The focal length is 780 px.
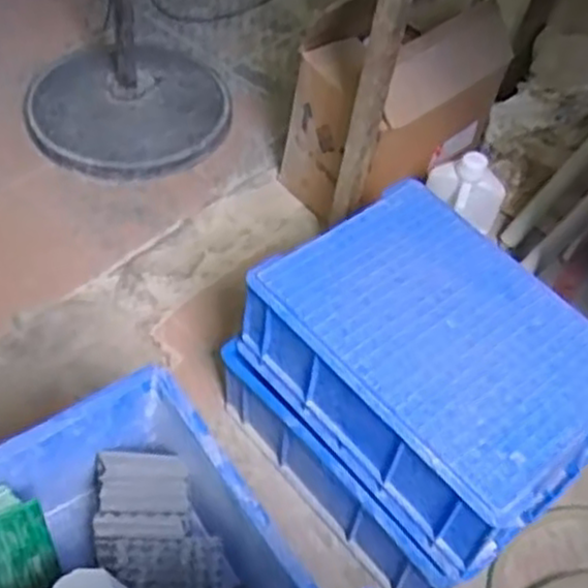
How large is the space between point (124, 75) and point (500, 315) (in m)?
1.071

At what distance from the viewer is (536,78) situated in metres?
1.532

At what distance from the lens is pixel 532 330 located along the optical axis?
104.2cm

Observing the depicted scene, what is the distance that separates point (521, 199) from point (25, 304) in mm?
1004

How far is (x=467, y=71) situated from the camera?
1405 mm

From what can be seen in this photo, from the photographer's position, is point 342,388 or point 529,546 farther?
point 529,546

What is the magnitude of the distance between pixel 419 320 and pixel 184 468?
37.2cm

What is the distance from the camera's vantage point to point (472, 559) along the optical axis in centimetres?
95.8

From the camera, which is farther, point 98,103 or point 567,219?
point 98,103

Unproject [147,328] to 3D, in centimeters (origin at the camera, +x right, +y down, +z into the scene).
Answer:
(-25.7, 6.0, 137.9)

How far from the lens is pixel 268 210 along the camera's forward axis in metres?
1.581

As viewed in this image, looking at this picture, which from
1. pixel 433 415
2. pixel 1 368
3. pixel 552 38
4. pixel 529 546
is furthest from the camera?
pixel 552 38

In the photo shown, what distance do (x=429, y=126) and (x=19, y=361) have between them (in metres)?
0.810

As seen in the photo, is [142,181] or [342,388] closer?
[342,388]

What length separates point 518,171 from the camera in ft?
5.287

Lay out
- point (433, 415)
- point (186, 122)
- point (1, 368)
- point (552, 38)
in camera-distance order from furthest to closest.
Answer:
point (186, 122) → point (552, 38) → point (1, 368) → point (433, 415)

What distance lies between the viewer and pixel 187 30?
1957 mm

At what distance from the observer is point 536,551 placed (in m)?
1.189

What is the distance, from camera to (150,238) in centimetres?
151.6

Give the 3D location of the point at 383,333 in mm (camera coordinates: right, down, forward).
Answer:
(116, 51, 1005)

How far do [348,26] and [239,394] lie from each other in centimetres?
70.3

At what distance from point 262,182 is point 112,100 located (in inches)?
15.61

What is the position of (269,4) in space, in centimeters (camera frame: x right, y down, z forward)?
(-6.2, -72.8, 197.5)
